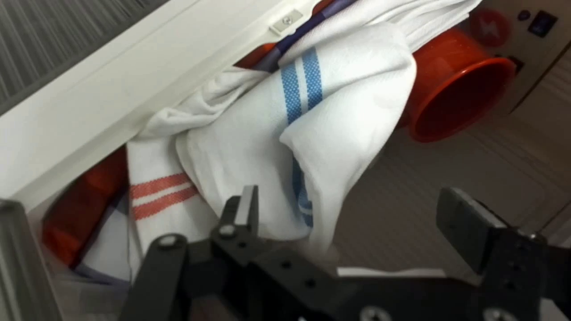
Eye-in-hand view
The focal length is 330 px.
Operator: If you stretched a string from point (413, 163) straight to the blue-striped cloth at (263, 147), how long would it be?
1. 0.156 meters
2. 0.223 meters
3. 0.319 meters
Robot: 3.
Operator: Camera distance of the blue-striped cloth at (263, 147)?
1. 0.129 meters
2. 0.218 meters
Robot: 2.
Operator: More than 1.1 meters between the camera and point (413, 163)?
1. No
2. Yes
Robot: 1.
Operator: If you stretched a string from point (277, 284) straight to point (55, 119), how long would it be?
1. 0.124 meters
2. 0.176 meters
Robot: 2.
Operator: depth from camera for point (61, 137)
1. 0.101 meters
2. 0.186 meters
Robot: 2.
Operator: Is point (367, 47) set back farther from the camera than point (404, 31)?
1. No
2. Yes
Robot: 1.
